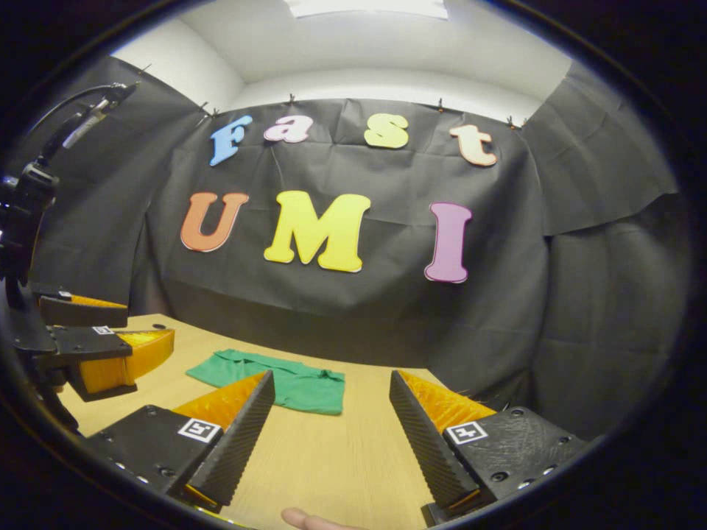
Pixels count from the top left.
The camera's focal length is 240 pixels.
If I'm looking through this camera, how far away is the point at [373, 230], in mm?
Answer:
796 mm from the camera.
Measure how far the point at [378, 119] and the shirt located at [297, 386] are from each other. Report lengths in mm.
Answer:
Estimated: 1217 mm.
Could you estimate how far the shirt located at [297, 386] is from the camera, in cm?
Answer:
About 51.3 cm from the camera.
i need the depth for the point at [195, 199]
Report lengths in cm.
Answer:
I'd estimate 86.3 cm.
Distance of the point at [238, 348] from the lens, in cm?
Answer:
About 68.7 cm from the camera.
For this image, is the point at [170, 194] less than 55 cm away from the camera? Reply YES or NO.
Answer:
NO
